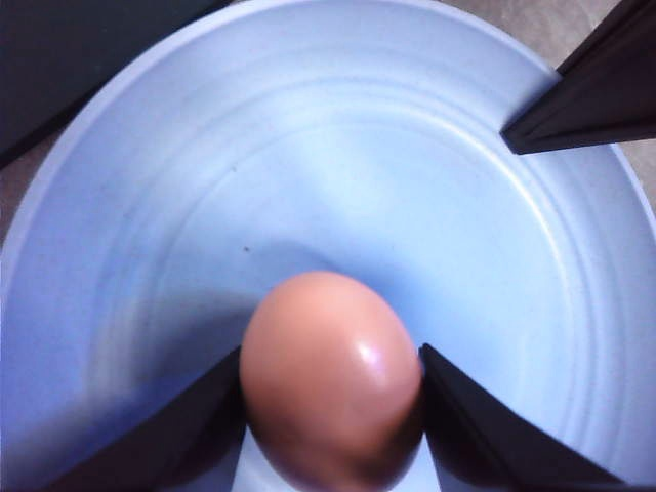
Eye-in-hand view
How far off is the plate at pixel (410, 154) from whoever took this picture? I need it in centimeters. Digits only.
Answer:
16.1
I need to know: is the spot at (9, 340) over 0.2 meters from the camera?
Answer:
No.
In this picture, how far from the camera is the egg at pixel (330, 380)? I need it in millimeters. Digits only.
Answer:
92
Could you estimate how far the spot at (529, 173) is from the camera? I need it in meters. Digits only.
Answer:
0.169
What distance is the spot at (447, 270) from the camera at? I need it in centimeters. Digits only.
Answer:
16.3
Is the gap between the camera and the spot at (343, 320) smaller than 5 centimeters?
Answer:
No.
